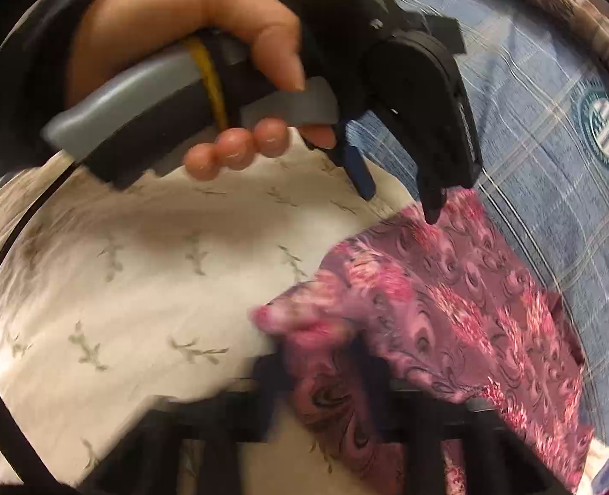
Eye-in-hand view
Depth estimate for pixel 489,439, please. Tell me briefly. Looks like 0.044 m.
Depth estimate for pixel 418,438, please. Tell me briefly. Looks like 0.051 m.
Depth estimate for pixel 415,416, please. Tell me briefly. Looks like 0.059 m.
Depth estimate for pixel 477,456, please. Tell me briefly. Looks like 0.042 m.
Depth estimate for pixel 455,425, please. Tell me briefly. Looks like 0.054 m.
Depth estimate for pixel 481,458, please. Tell me briefly. Looks like 0.040 m.
camera to pixel 295,157 distance pls
Tell me briefly. Around 0.208 m.
